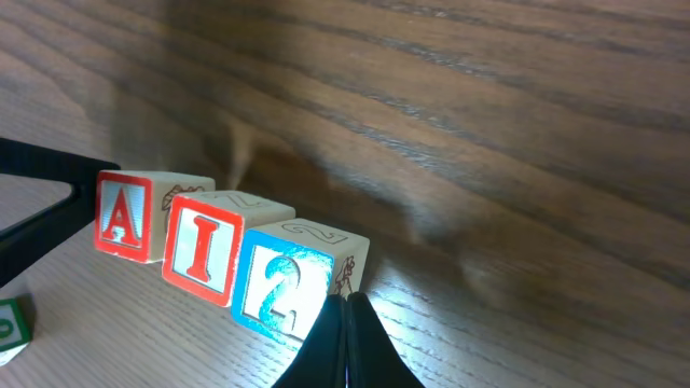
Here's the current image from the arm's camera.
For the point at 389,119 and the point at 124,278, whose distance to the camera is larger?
the point at 124,278
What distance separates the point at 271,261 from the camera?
3.8 in
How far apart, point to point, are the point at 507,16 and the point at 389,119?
1.7 in
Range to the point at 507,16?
3.9 in
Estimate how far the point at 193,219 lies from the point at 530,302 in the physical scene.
4.1 in
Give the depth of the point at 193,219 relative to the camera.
4.2 in
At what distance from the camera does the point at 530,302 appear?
3.9 in
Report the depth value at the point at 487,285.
4.1 in
